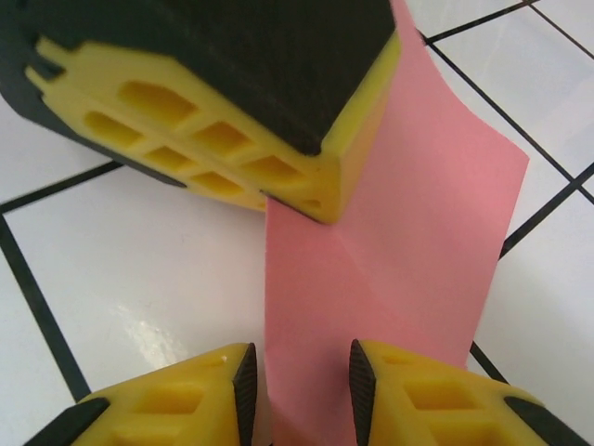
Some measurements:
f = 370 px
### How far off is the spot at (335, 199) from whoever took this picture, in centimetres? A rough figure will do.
7 cm

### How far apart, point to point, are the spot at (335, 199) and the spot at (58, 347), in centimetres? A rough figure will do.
8 cm

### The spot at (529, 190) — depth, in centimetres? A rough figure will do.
16 cm

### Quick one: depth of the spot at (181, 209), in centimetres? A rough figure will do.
12 cm

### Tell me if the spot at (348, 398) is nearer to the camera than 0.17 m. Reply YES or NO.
YES

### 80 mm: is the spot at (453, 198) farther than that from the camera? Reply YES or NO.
YES

